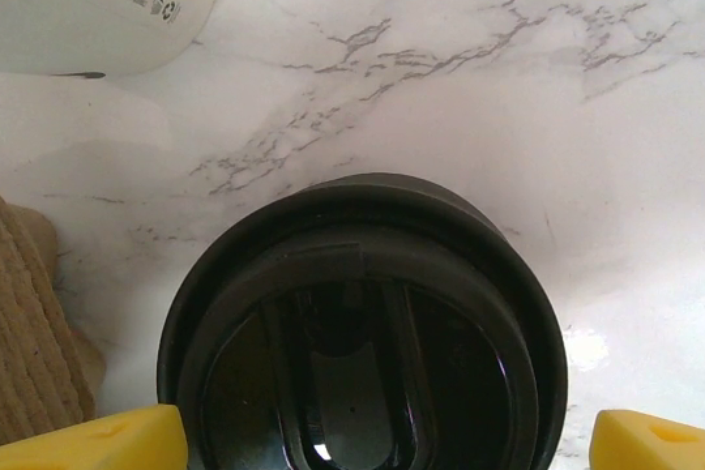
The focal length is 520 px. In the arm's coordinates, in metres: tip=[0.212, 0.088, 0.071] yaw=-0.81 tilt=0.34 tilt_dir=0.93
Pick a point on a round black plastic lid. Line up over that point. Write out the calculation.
Round black plastic lid: at (359, 375)
Spot straight below the gripper: (388, 425)
Gap right in the image ≈ -0.006 m
Gap up in the image ≈ 0.010 m
Image right, in the arm's axes = (cos(yaw), sin(yaw)) = (cos(-0.81), sin(-0.81)) = (0.689, -0.724)
Image up, in the arm's axes = (-sin(yaw), cos(yaw)) = (0.724, 0.689)
Move = gap right × image right + gap up × image up = -0.006 × (0.689, -0.724) + 0.010 × (0.724, 0.689) = (0.003, 0.011) m
Target = tip + move = (0.212, 0.088) + (0.003, 0.011) = (0.215, 0.099) m
Length of the move = √(0.003² + 0.011²) = 0.011 m
Lined up to begin with (within 0.02 m)? 0.011 < 0.02, so yes
